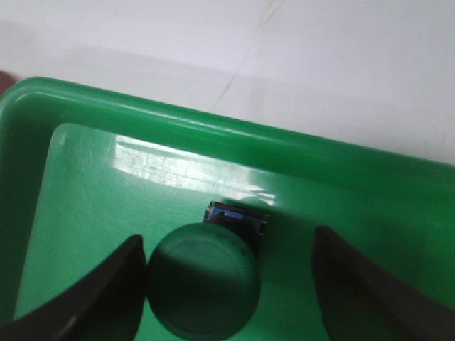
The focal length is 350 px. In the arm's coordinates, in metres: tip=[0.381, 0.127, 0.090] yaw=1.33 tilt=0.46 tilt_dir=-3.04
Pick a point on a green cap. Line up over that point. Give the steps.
Green cap: pixel (204, 280)
Where the gripper would land: (234, 258)
Offset right in the picture: about -0.009 m
Offset up in the picture: about -0.005 m
Picture right, in the arm's axes = (cos(yaw), sin(yaw)) = (cos(1.33), sin(1.33)) = (0.238, 0.971)
Picture up, in the arm's axes = (-sin(yaw), cos(yaw)) = (-0.971, 0.238)
Move = offset right * picture right + offset up * picture up = -0.009 * (0.238, 0.971) + (-0.005) * (-0.971, 0.238) = (0.003, -0.010) m
New position = tip + move = (0.381, 0.127) + (0.003, -0.010) = (0.384, 0.117) m
Length of the move = sqrt(0.003^2 + (-0.010)^2) = 0.010 m
Lined up before moving (within 0.02 m)? 0.010 < 0.02, so yes
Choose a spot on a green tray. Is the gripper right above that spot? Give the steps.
Green tray: pixel (102, 166)
Where the gripper would land: (234, 258)
Offset right in the picture: about -0.089 m
Offset up in the picture: about 0.038 m
Picture right, in the arm's axes = (cos(yaw), sin(yaw)) = (cos(1.33), sin(1.33)) = (0.238, 0.971)
Picture up, in the arm's axes = (-sin(yaw), cos(yaw)) = (-0.971, 0.238)
Move = offset right * picture right + offset up * picture up = -0.089 * (0.238, 0.971) + 0.038 * (-0.971, 0.238) = (-0.058, -0.077) m
New position = tip + move = (0.381, 0.127) + (-0.058, -0.077) = (0.323, 0.050) m
Length of the move = sqrt((-0.058)^2 + (-0.077)^2) = 0.096 m
Lined up (within 0.02 m)? 0.096 >= 0.02, so no
